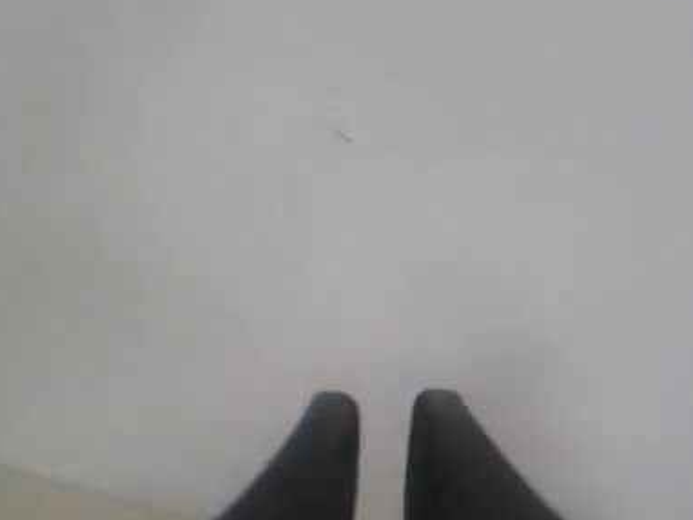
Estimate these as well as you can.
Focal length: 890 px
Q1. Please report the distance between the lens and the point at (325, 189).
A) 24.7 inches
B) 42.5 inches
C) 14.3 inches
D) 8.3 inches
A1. A)

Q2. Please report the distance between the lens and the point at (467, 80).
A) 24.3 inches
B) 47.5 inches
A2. A)

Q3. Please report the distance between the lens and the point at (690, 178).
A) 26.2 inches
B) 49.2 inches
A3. A)

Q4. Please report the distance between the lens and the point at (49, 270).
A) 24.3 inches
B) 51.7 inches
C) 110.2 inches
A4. A)

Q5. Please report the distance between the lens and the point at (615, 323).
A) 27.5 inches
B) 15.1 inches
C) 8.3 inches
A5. A)

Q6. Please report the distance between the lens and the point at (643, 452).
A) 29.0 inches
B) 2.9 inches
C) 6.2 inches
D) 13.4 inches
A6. A)

